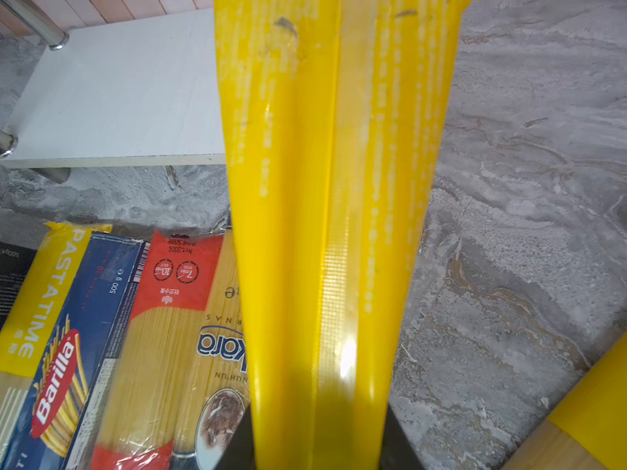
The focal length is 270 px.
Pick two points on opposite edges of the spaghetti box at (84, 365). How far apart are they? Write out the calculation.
True size ≈ 7.2 cm
Endpoints: (44, 352), (112, 374)
Size in pixels = √((112 - 44)² + (374 - 352)²) = 71 px
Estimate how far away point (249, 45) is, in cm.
6.2
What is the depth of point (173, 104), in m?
0.289
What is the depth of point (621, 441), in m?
0.170
